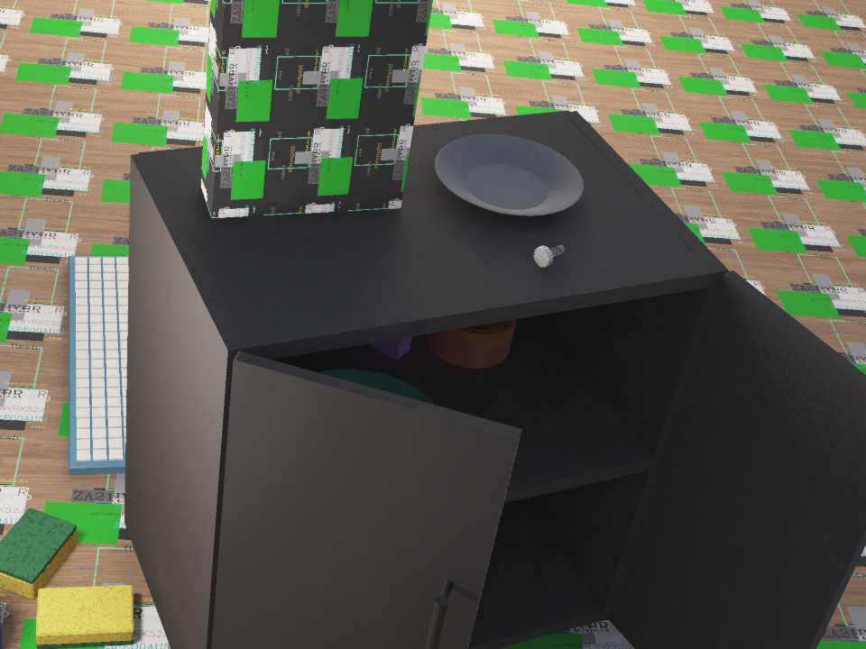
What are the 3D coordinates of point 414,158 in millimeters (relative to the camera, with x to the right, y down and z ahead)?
(-19, -167, 1415)

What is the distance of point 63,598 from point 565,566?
57.3 centimetres

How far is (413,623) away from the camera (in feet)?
4.12

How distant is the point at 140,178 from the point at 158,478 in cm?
31.7

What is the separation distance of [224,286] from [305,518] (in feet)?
0.69

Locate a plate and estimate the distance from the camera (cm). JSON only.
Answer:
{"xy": [509, 175], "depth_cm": 140.8}

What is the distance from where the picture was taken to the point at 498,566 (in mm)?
1652

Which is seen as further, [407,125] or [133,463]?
[133,463]

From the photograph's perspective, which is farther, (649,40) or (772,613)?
(649,40)

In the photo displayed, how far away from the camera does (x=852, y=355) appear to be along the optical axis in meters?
2.12

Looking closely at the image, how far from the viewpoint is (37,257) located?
6.628 ft

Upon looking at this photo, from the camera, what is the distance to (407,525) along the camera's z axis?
3.892ft

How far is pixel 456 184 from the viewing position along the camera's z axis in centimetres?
136.7

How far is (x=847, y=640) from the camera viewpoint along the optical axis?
65.48 inches

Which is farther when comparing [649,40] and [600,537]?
[649,40]

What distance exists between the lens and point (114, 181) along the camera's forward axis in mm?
2201

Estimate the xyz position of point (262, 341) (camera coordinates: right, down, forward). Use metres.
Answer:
(-0.139, 0.014, 1.153)

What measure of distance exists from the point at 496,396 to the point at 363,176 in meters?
0.33
